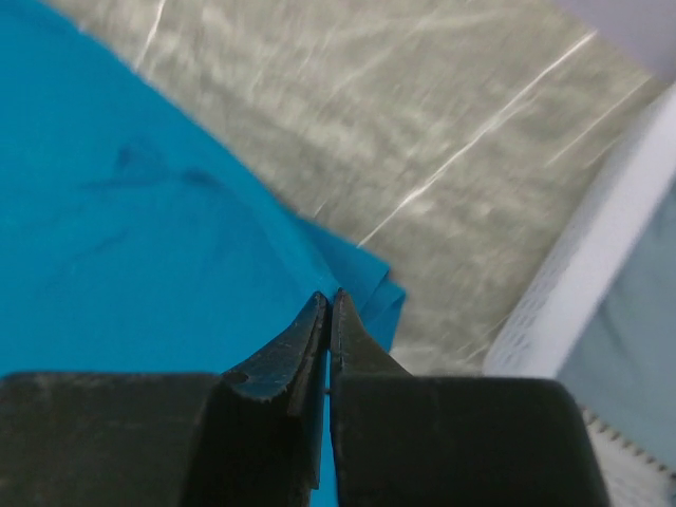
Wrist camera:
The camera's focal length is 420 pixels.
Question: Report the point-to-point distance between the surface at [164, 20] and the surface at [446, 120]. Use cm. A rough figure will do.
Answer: 17

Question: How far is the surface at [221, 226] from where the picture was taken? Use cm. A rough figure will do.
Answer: 24

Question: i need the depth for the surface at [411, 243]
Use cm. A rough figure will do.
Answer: 25

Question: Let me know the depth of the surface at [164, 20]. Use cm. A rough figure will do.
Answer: 23

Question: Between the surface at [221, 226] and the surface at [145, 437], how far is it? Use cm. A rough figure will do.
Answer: 22

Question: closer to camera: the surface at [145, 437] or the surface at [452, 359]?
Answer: surface at [145, 437]

